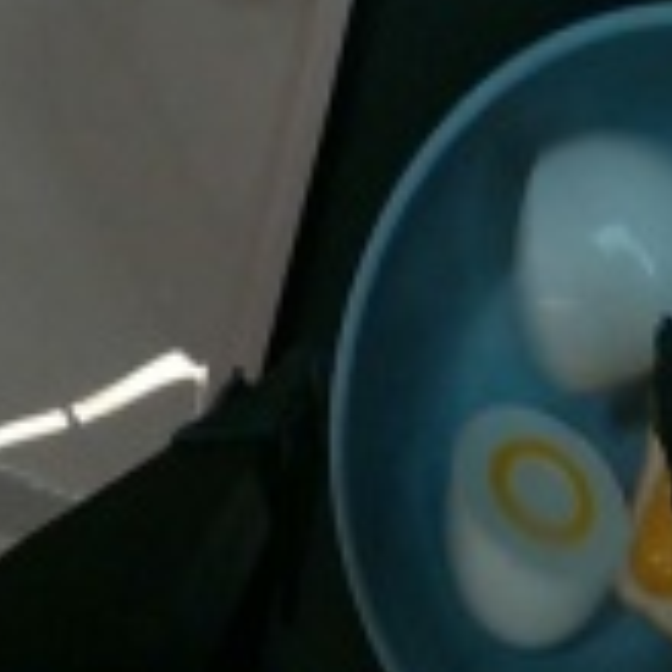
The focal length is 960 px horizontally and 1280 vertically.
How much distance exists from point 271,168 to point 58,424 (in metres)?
0.074

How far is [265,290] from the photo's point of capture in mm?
228

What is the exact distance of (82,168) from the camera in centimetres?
23.5

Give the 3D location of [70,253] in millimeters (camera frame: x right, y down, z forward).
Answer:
(-63, -15, 240)

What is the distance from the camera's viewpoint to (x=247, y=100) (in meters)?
0.224

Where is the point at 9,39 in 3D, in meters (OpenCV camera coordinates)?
(-0.076, -0.052, 0.232)

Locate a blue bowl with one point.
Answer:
(638,473)

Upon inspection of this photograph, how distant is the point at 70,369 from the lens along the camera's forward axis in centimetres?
24.6

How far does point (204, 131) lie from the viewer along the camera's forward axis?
0.228 m

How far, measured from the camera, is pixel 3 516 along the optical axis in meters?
0.251

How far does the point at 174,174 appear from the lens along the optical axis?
0.758 feet

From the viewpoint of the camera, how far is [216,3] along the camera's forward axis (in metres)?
0.222
